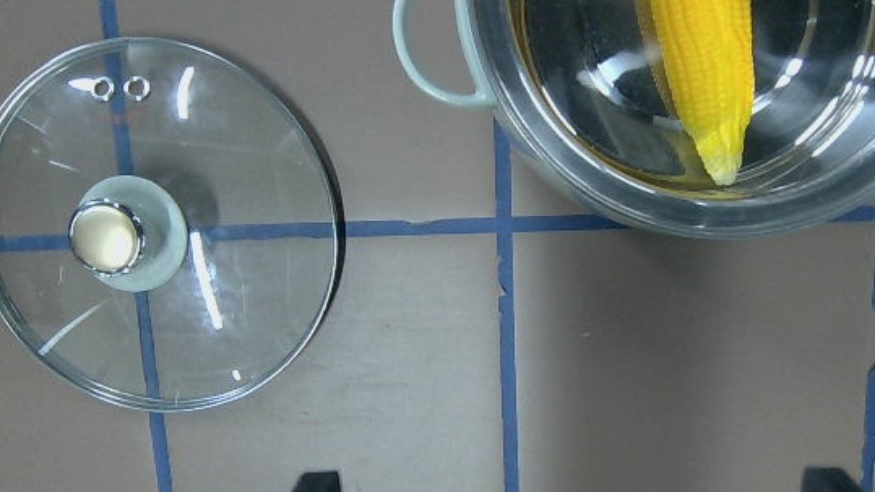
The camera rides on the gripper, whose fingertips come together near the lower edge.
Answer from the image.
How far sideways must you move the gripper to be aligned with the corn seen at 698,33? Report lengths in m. right 0.073
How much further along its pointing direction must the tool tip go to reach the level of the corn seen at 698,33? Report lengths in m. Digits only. 0.244
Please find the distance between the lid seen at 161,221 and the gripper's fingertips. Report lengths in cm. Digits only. 38.2
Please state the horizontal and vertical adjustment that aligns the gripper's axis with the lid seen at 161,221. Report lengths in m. left 0.231; up 0.027
